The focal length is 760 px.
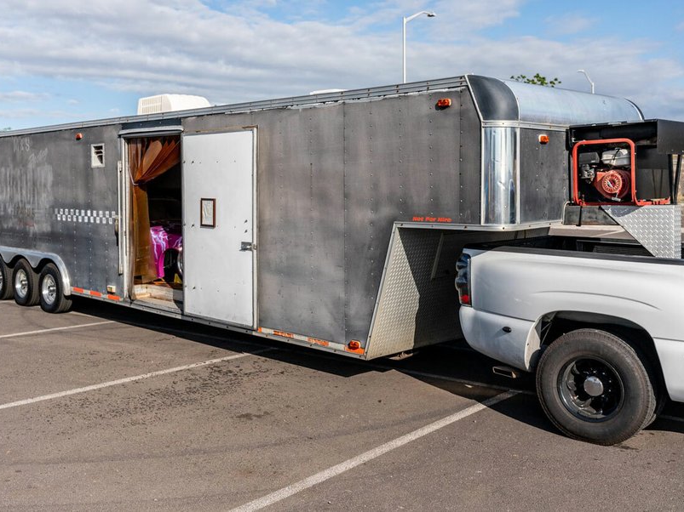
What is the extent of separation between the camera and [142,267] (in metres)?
10.6

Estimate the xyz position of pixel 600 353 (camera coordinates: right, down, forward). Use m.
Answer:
(1.94, 0.73, 5.78)

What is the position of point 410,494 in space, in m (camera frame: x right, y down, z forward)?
(0.45, 1.55, 4.96)

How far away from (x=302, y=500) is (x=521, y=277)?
2.59 metres

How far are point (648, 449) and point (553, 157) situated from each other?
2531mm

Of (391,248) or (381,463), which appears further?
(391,248)

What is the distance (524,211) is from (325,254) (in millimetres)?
2051

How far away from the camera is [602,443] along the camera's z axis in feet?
19.1

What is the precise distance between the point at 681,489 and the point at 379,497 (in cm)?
197

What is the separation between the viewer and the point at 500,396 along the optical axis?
7215 mm

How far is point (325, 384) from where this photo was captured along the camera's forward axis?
768 cm

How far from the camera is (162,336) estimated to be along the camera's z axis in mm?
10116

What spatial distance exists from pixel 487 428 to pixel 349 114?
310 cm

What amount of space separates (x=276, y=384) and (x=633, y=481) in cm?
365

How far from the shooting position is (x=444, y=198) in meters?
6.48

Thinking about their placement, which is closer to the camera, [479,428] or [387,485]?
[387,485]

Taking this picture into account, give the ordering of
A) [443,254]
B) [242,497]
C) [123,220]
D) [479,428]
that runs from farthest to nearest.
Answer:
[123,220] > [443,254] > [479,428] > [242,497]

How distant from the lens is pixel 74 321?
1120 cm

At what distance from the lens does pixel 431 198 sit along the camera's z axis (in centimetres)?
657

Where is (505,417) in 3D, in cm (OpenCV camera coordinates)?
(140, 139, 658)

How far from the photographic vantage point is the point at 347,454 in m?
5.71

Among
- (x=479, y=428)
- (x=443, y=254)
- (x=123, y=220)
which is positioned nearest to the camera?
(x=479, y=428)

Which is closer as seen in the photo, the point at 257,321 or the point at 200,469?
the point at 200,469
